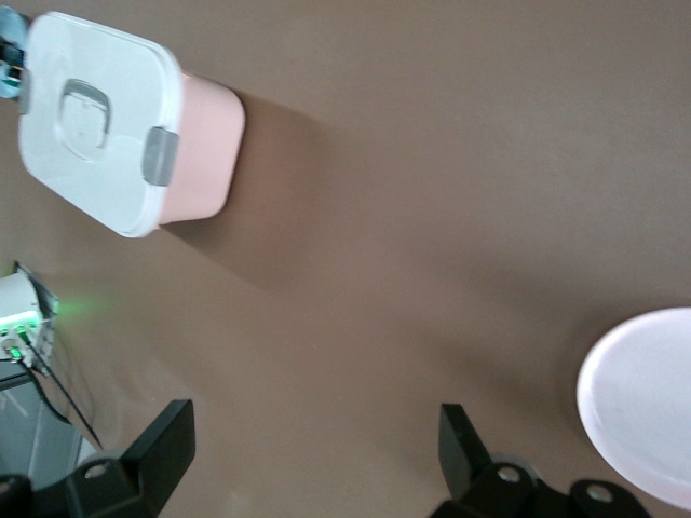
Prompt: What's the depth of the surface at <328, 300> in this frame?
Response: The depth is 56.8 centimeters.

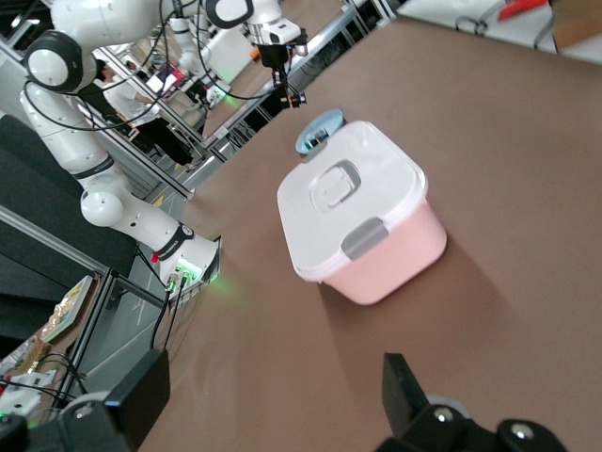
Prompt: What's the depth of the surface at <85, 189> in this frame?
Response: The depth is 90.3 centimeters.

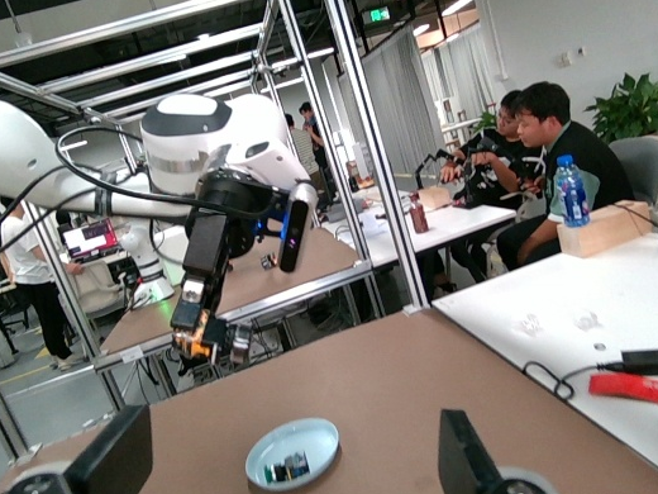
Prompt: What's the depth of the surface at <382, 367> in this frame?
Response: The depth is 117.8 centimeters.

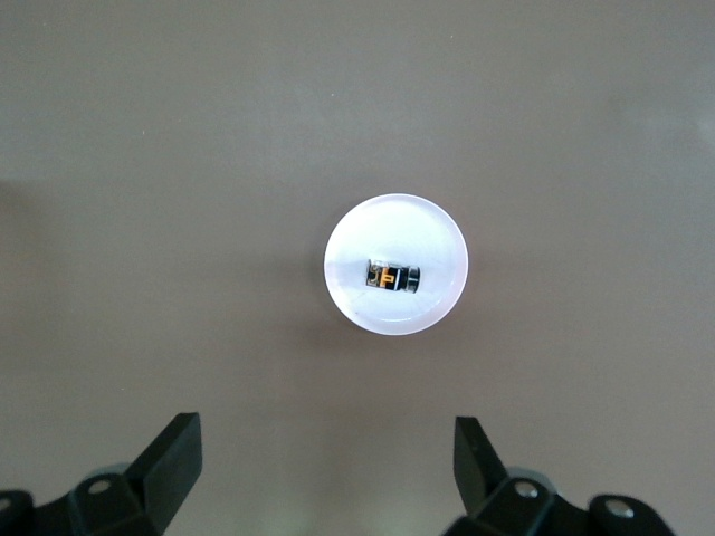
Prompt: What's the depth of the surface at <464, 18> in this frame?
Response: The depth is 52.1 centimeters.

